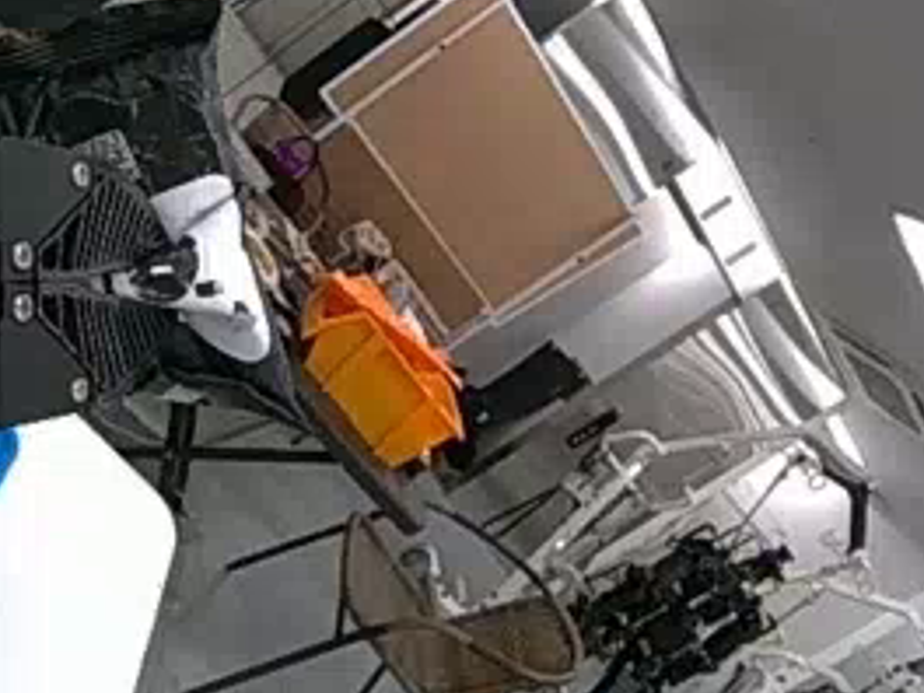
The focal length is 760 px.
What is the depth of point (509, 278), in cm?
377.1
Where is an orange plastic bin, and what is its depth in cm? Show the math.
Pixel: (386, 376)
Endpoints: (317, 292), (438, 441)
Span in the image = √((438 - 317)² + (441 - 292)²) = 192 px
Physical span ≈ 35.9 cm
Distance = focal length · physical span / span in the image = 760 · 35.9 / 192 = 142.1 cm
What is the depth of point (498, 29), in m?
3.37
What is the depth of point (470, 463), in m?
5.15
